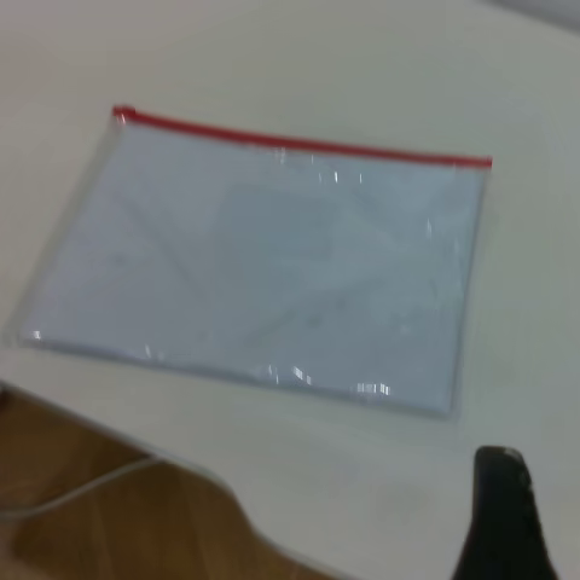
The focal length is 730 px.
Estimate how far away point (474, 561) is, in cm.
8.8
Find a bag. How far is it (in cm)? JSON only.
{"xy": [277, 266], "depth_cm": 56.2}
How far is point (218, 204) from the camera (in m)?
0.588
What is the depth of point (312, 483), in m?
0.476
